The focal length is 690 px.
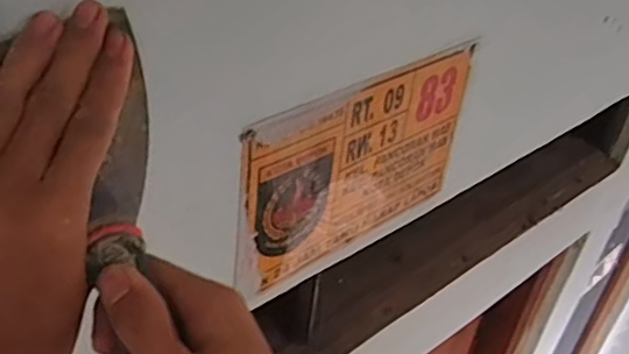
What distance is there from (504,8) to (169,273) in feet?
2.658

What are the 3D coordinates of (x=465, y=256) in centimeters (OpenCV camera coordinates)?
(18.7, 10.0, 85.5)

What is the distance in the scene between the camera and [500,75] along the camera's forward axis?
106.2 centimetres

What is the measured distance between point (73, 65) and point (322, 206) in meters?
0.269

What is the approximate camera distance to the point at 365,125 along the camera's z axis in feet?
1.685

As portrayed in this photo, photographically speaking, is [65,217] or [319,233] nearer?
[65,217]

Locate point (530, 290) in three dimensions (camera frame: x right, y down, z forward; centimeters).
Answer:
(40.1, 21.2, 128.1)

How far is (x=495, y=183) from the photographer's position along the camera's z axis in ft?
3.157

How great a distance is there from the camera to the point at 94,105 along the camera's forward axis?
291 millimetres

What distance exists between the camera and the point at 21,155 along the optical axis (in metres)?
0.270

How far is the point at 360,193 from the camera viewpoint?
0.561 meters

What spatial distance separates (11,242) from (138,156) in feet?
0.226

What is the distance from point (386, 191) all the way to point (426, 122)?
67mm

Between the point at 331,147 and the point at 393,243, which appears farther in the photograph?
the point at 393,243

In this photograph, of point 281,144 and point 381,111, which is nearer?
point 281,144

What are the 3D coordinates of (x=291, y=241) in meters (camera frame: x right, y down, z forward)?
(-0.017, 0.050, 0.523)

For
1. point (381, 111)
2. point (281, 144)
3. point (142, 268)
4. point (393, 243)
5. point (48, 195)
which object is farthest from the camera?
point (393, 243)

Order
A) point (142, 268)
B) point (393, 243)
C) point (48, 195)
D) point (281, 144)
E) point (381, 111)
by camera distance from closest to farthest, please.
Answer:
point (48, 195)
point (142, 268)
point (281, 144)
point (381, 111)
point (393, 243)

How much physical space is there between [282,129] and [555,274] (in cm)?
93.5

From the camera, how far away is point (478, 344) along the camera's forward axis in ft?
4.535

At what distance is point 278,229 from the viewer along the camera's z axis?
1.647 feet

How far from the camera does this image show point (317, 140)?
0.481 meters

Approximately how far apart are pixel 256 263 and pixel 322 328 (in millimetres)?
234
